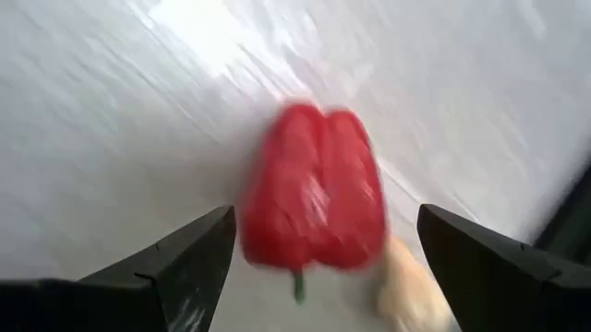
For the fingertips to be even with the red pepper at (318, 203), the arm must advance 0.4 in.
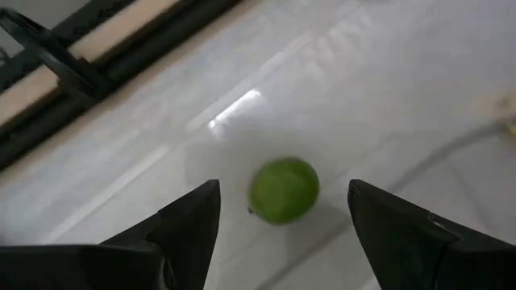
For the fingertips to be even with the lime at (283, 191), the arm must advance 2.4 in.
